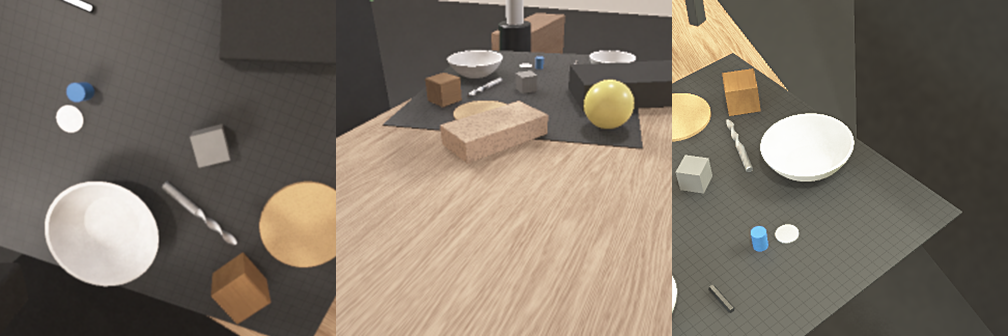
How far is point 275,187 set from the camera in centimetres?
32.0

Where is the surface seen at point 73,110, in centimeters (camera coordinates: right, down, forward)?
(-8.5, -5.4, 33.1)

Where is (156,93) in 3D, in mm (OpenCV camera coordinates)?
(-9, -69, 315)

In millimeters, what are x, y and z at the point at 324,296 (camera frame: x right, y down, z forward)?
(166, 136, 342)

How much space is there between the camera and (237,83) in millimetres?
300

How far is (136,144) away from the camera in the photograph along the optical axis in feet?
1.089

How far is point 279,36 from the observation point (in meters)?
0.244

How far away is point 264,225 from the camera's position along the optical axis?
12.91 inches

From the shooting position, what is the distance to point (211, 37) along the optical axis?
11.56 inches

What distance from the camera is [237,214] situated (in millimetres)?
334

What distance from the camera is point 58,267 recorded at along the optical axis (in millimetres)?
822

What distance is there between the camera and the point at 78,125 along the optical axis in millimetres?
334
